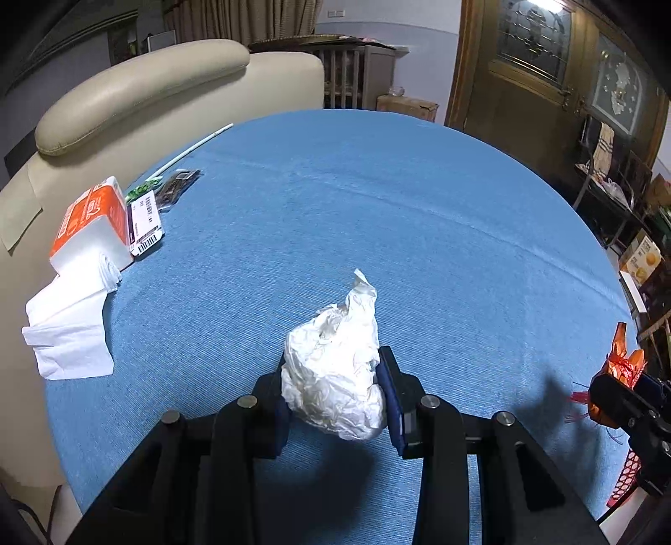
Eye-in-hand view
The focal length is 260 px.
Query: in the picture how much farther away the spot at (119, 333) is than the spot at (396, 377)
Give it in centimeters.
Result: About 7.7cm.
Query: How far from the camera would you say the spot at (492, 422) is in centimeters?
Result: About 6.2cm.
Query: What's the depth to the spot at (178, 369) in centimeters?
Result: About 15.5cm.
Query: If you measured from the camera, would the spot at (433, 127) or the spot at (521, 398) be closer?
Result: The spot at (521, 398).
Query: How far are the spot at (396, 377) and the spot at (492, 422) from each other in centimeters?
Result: About 4.1cm.
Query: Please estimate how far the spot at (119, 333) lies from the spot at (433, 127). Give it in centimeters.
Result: About 68.1cm.
